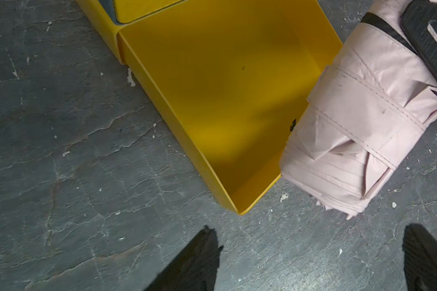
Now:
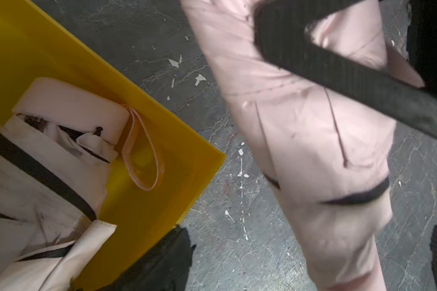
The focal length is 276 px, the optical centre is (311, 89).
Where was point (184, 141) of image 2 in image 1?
hidden
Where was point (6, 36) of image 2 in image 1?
[270, 1]
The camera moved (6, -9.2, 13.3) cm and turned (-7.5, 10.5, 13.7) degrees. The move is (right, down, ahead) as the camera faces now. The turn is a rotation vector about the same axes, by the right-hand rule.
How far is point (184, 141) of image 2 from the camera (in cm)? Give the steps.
In image 1: hidden, so can't triangulate
Depth ~ 19.2 cm
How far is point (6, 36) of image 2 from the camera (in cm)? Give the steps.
In image 1: (270, 1)
Lens distortion: small, but non-square pixels can throw off triangulation
Depth ~ 18.0 cm
